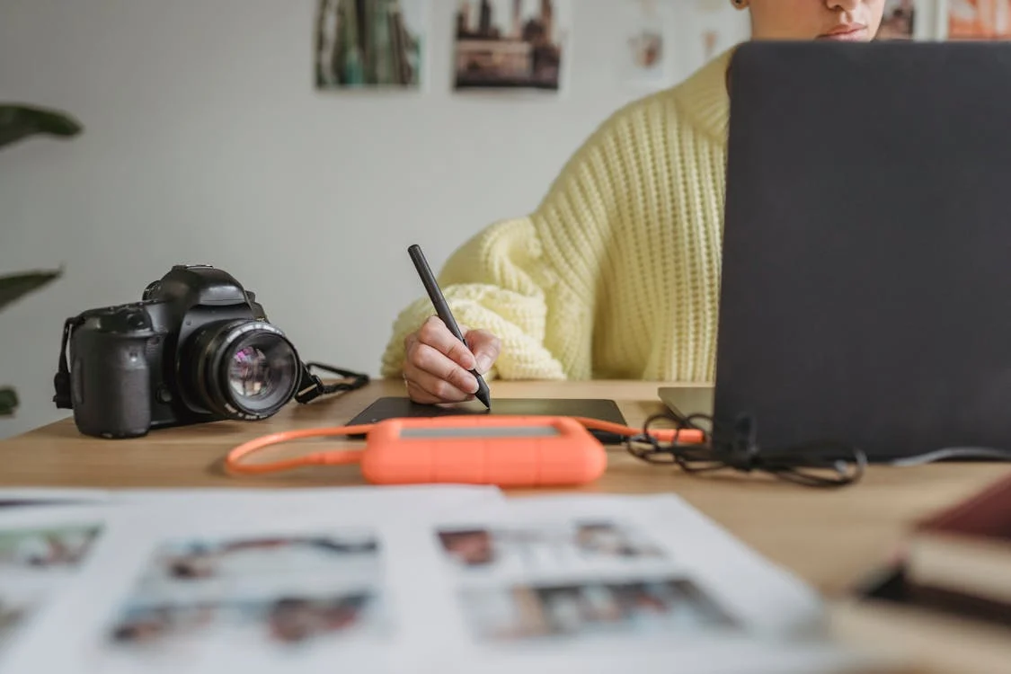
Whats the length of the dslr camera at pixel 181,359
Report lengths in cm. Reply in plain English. Lengthwise, the dslr camera at pixel 181,359 comes in at around 20.2 centimetres.
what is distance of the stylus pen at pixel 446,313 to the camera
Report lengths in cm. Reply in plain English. Relative to the camera, the stylus pen at pixel 446,313 sits at a depth of 85.5 centimetres.
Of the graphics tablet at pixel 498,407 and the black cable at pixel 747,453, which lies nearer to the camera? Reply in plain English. From the camera's viewpoint, the closer of the graphics tablet at pixel 498,407 and the black cable at pixel 747,453 is the black cable.
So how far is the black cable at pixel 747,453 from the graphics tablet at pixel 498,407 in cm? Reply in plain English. The 3D distance between the black cable at pixel 747,453 and the graphics tablet at pixel 498,407 comes to 23.8 centimetres.
